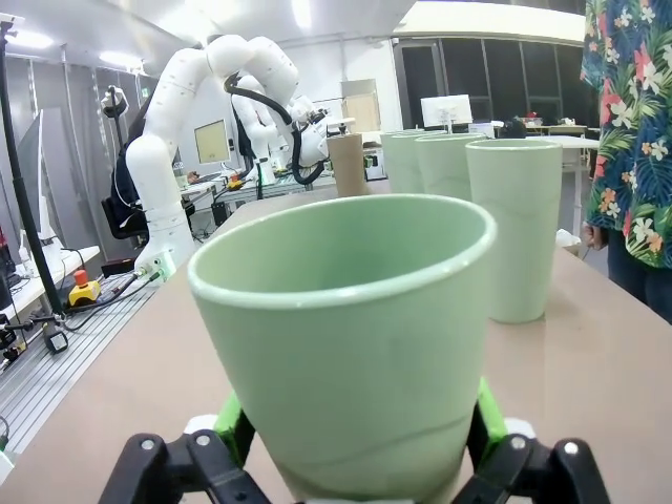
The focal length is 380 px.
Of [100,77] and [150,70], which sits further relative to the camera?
[150,70]

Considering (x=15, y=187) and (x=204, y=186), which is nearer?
(x=15, y=187)

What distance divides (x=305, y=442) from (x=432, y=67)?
613.8cm

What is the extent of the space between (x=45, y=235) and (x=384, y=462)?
116.7 centimetres

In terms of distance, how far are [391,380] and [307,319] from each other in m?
0.02

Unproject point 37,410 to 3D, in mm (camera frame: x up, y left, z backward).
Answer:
(-259, 536, -488)

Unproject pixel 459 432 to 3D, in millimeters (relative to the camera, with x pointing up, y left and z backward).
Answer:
(-43, -32, -87)

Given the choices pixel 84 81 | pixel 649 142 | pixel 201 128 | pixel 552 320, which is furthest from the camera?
pixel 84 81

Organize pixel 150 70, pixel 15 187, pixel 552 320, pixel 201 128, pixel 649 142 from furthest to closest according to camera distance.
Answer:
pixel 150 70, pixel 201 128, pixel 15 187, pixel 649 142, pixel 552 320

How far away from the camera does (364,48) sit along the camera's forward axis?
510.8 centimetres

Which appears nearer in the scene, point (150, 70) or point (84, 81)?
point (84, 81)

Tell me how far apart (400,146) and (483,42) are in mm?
5949

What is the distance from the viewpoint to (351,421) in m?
0.07

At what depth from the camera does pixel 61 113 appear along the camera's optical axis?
3405mm

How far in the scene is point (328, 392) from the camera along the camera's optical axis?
0.227ft

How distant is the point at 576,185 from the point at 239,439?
8.112ft

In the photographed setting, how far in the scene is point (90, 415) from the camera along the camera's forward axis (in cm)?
27.7

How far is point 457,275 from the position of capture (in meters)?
0.07

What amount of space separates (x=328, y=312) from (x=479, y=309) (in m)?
0.03

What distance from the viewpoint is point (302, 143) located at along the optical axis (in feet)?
3.33

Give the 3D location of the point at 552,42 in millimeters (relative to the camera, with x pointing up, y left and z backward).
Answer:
(3743, -3635, -4769)

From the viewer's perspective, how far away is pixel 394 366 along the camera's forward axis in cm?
6.7

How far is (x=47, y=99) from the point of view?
313.0cm
